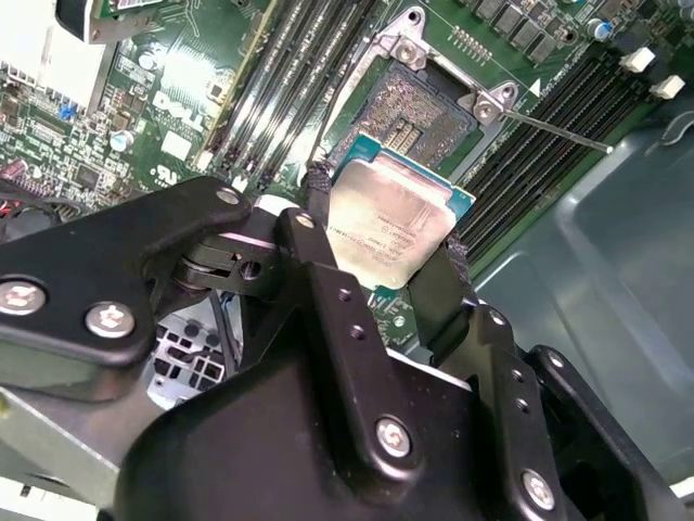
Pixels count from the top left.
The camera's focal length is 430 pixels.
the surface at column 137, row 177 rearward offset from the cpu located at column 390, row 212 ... 95 mm.
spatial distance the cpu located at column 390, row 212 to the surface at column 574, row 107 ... 123 mm.
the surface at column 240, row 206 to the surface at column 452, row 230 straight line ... 80 mm.
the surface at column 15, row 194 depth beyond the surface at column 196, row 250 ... 142 mm.
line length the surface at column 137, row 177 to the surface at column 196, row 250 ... 167 mm.
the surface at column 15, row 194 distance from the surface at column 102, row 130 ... 69 mm.
